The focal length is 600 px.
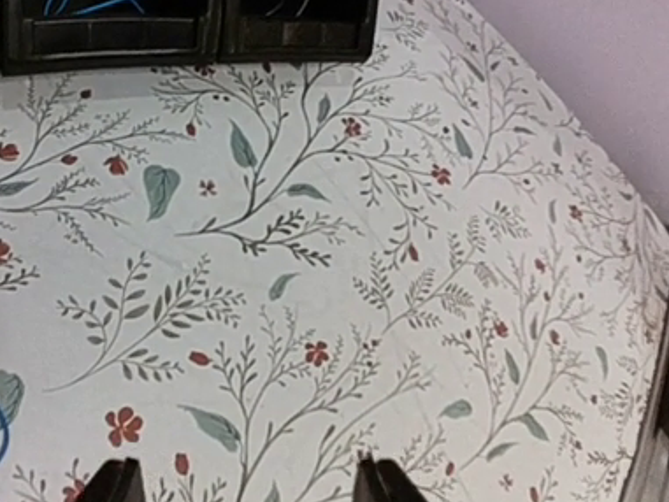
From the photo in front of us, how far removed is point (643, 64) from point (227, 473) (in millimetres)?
593

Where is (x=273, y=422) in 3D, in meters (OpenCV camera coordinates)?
(-0.027, 0.079, 0.269)

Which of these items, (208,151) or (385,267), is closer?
(208,151)

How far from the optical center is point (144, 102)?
309 mm

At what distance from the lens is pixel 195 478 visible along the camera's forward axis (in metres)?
0.238

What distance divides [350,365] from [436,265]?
100mm

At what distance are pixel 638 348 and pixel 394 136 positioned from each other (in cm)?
27.9

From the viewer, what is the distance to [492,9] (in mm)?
644

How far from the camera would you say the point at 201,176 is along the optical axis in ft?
1.012

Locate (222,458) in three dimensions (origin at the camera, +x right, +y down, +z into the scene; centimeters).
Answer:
(-4.7, 9.2, 24.8)

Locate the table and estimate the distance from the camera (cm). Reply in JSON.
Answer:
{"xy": [394, 225], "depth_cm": 36.9}

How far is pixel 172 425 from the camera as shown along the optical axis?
243 mm

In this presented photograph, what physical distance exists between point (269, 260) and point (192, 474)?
0.385 ft

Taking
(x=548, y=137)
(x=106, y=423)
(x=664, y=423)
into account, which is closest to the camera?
(x=106, y=423)

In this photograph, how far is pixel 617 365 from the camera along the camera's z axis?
0.436 m

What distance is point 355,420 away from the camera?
29.4 centimetres

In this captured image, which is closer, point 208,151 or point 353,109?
point 208,151

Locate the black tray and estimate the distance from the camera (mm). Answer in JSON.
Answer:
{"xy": [113, 50], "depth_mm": 268}

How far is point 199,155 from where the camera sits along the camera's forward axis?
31.3 centimetres
